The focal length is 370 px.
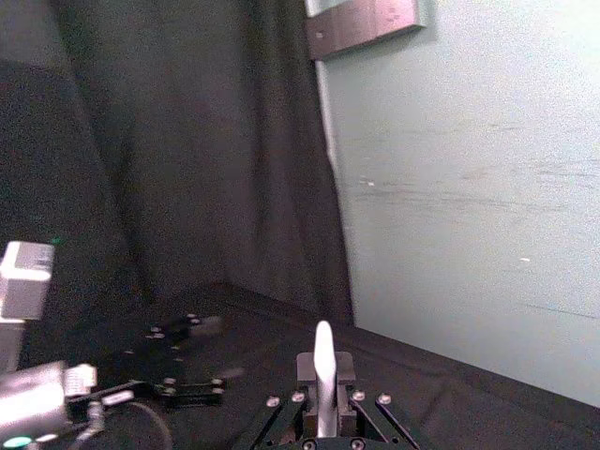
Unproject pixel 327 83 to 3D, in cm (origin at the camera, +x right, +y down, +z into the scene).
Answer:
(6.7, -33.3, 86.4)

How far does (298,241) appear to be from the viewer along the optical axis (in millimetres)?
935

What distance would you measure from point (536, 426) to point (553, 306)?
1.235 feet

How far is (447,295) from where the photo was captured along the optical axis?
0.80 m

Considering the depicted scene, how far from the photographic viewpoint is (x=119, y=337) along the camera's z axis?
0.68 meters

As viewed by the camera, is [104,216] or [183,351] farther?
[104,216]

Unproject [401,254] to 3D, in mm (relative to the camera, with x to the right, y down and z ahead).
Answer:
(236, 67, 851)

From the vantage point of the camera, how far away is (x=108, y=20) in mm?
666

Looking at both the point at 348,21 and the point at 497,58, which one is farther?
the point at 348,21

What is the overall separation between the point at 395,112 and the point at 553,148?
297mm

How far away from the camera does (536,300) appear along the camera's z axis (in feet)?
2.21

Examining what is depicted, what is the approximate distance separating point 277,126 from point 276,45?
17.4 cm

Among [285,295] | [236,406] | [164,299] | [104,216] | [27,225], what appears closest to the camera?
[236,406]

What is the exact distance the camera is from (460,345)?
809 mm

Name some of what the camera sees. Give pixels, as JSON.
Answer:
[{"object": "handle", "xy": [323, 370]}]

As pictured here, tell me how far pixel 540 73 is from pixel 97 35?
2.488 feet

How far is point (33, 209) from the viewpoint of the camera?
643mm

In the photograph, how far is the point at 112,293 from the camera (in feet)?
2.45
